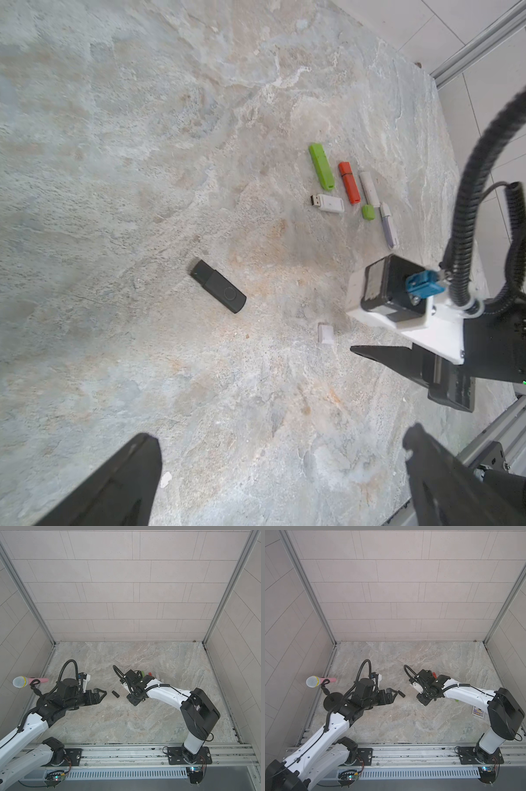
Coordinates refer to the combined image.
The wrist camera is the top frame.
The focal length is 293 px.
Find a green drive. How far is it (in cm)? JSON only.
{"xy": [322, 165], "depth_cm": 36.7}
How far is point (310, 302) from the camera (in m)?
0.318
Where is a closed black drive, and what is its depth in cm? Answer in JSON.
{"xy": [218, 285], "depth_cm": 25.2}
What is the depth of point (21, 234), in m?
0.185
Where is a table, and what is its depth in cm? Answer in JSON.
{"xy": [279, 377], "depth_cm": 27.7}
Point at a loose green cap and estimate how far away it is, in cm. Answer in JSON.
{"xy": [367, 211], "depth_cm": 40.7}
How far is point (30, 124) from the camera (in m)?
0.199
